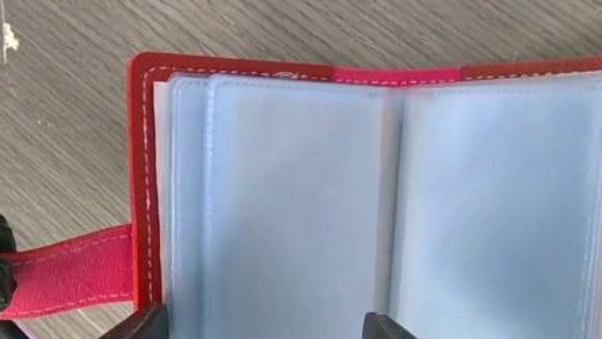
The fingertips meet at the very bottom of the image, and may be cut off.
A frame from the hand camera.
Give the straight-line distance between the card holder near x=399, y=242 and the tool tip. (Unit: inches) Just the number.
2.0

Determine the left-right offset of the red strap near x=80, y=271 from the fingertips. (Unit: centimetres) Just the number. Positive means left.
4.1

